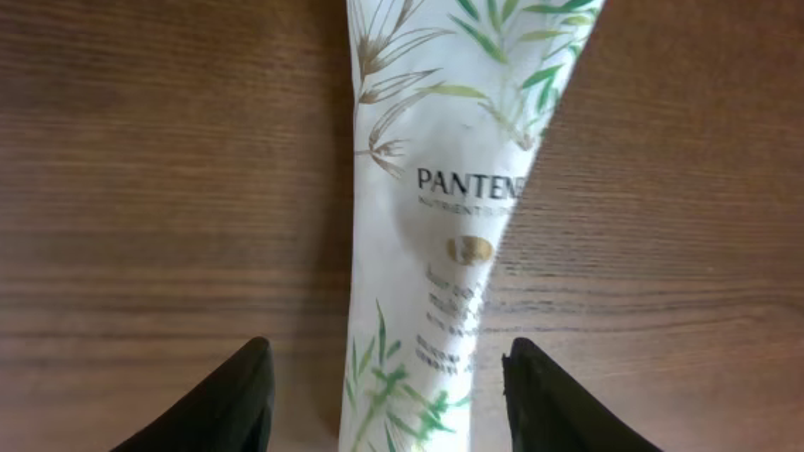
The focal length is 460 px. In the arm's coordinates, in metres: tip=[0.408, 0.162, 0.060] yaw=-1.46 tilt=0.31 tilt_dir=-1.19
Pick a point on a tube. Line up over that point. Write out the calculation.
Tube: at (474, 13)
Going straight down, the gripper lands at: (325, 234)
Offset right in the image ≈ 0.029 m
Offset up in the image ≈ 0.068 m
Image right, in the arm's axes = (cos(yaw), sin(yaw)) = (cos(-1.46), sin(-1.46)) = (0.111, -0.994)
Image up, in the arm's axes = (-sin(yaw), cos(yaw)) = (0.994, 0.111)
Move = offset right × image right + offset up × image up = 0.029 × (0.111, -0.994) + 0.068 × (0.994, 0.111) = (0.071, -0.021) m
New position = tip + move = (0.408, 0.162) + (0.071, -0.021) = (0.479, 0.141) m
Distance to move = √(0.071² + (-0.021)²) = 0.074 m
Already lined up (within 0.02 m)? 0.074 ≥ 0.02, so no
